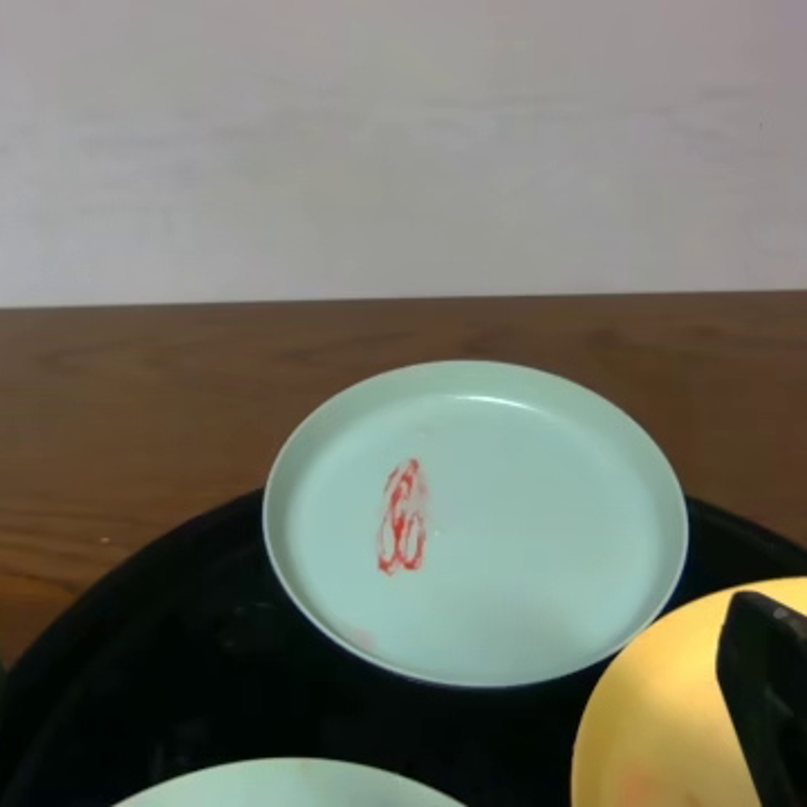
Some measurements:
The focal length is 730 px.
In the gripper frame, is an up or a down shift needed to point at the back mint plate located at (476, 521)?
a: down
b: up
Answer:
a: down
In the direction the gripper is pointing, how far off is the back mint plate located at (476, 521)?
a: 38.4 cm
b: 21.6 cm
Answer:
b: 21.6 cm
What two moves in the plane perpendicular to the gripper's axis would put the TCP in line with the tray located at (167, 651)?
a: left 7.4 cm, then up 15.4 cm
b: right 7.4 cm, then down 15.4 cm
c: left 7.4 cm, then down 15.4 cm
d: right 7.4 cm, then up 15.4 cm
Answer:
c: left 7.4 cm, then down 15.4 cm
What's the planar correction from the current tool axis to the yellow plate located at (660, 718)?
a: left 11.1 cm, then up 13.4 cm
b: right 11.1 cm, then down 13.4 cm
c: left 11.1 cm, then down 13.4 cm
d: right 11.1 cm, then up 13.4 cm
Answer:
b: right 11.1 cm, then down 13.4 cm
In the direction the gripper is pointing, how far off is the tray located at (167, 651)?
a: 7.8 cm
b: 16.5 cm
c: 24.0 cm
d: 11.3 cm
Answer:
b: 16.5 cm
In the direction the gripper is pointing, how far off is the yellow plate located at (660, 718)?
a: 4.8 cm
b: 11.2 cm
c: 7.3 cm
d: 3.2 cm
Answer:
b: 11.2 cm
